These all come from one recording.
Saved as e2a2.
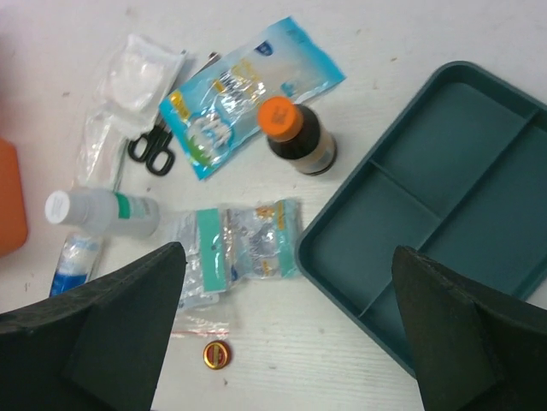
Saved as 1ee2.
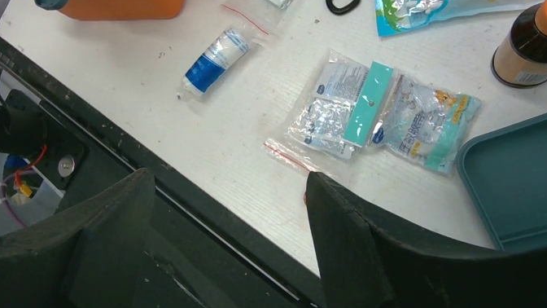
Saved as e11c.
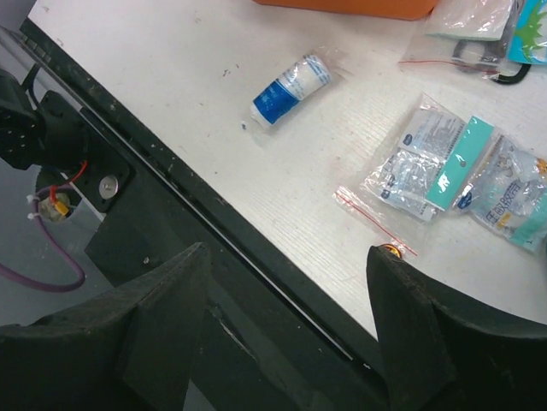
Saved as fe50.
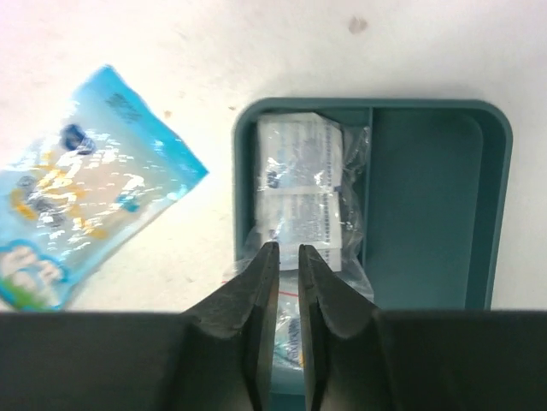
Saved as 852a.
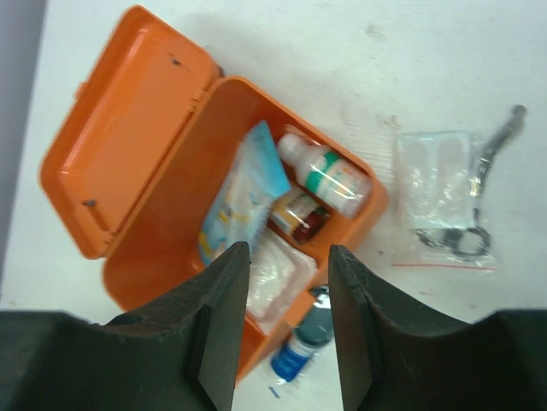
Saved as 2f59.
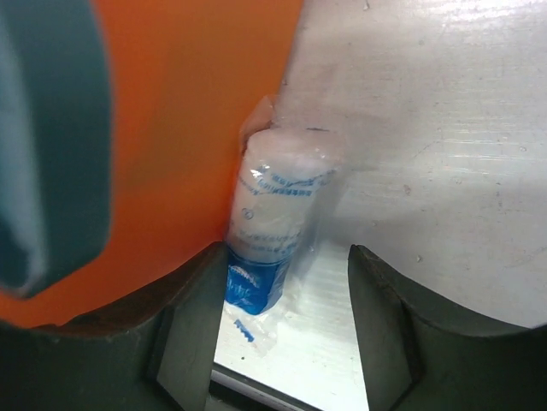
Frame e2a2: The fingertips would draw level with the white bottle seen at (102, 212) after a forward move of 12 cm.
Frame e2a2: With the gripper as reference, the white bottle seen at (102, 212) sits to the left.
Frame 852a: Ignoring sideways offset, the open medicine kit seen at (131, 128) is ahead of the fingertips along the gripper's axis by 21 cm.
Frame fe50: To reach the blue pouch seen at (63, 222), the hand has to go left.
